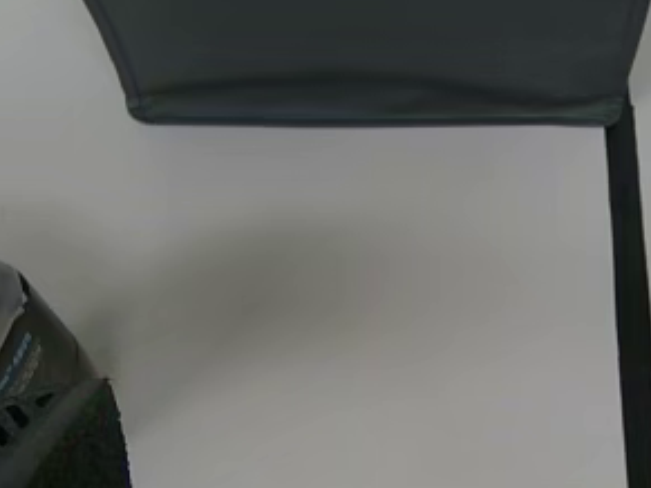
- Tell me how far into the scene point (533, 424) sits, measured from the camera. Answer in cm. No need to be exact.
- about 44 centimeters
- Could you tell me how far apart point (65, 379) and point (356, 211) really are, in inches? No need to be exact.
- about 7 inches
